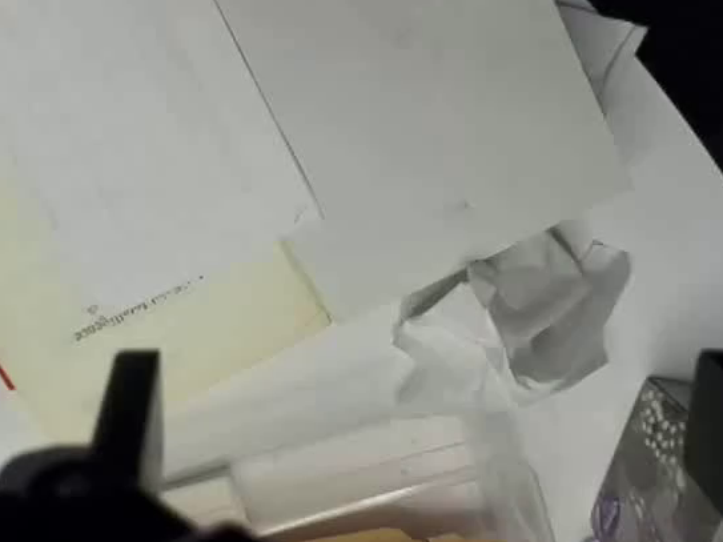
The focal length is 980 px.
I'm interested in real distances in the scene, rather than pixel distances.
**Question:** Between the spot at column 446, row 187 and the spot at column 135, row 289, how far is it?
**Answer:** about 18.2 cm

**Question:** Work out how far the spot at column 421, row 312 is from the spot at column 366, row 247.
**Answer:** about 8.6 cm

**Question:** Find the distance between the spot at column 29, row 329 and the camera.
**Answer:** about 54.4 cm

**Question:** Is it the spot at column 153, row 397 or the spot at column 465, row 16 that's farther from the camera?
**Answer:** the spot at column 465, row 16

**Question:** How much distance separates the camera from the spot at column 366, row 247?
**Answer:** about 54.8 cm

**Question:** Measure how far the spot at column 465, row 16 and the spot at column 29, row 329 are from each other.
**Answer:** about 29.6 cm

